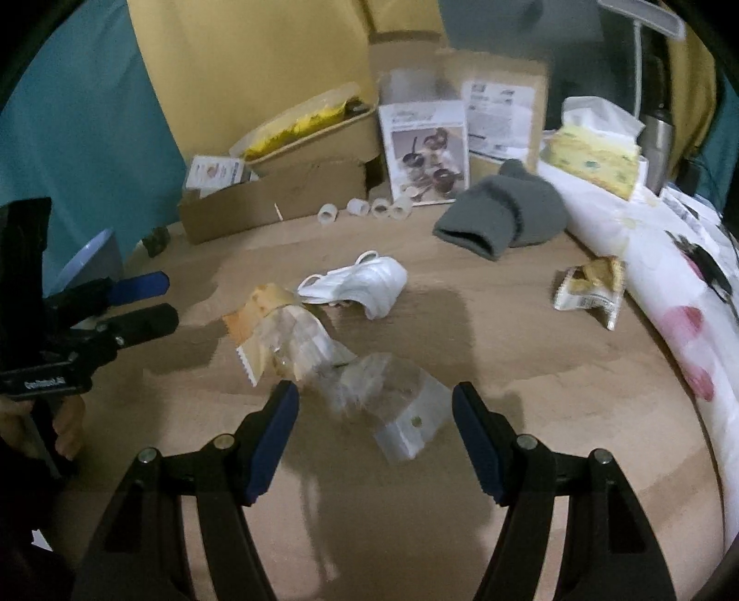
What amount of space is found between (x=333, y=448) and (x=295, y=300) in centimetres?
9.2

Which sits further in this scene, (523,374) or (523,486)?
(523,374)

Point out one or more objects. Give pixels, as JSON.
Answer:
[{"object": "clear plastic bag", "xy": [393, 407]}]

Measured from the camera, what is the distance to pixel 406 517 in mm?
113

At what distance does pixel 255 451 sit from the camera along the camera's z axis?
7.0 cm

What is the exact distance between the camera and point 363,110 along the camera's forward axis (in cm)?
25.0

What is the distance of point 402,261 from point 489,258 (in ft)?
0.254

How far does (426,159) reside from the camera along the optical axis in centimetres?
27.5

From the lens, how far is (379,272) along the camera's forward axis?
0.191 m

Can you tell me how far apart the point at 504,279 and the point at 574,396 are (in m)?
0.111

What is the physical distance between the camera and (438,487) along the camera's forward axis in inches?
4.77

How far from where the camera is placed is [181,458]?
2.56 inches

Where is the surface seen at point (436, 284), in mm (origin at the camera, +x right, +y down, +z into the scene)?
(50, -20, 222)

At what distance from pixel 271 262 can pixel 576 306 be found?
0.285m

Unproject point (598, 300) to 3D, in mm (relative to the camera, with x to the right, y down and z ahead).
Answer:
(164, -7, 157)

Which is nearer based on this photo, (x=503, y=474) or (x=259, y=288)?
(x=503, y=474)

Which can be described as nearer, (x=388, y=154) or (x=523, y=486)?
(x=523, y=486)

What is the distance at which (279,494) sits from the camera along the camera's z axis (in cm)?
12.7
